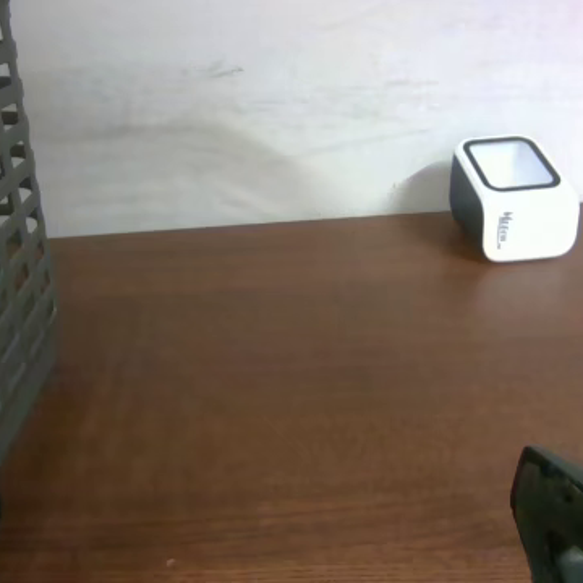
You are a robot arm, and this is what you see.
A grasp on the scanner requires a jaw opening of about 119 mm.
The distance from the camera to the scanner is 481 mm.
